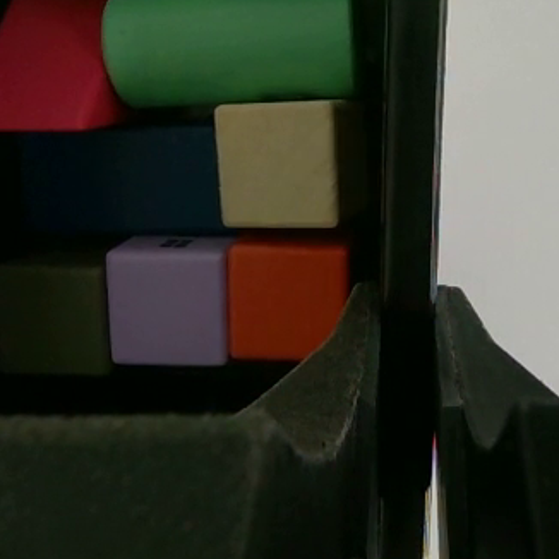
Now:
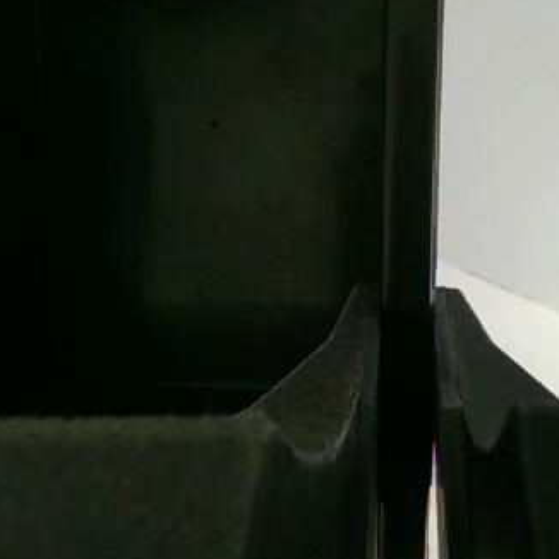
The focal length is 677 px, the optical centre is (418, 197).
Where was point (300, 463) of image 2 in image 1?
on the gripper
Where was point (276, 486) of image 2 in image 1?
on the gripper
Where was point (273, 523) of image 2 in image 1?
on the gripper
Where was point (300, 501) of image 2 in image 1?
on the gripper
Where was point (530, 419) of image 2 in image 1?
on the gripper
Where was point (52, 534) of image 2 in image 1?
on the gripper
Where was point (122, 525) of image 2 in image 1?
on the gripper
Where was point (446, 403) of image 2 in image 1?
on the gripper
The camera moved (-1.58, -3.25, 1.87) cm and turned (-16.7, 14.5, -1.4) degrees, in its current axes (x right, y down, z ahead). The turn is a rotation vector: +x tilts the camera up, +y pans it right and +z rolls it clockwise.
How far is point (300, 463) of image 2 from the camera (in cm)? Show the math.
Match in image 1: it moves with the camera, so can't triangulate
Estimated depth ≈ 4.4 cm
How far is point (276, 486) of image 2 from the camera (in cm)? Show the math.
Match in image 1: it moves with the camera, so can't triangulate
Estimated depth ≈ 3.9 cm
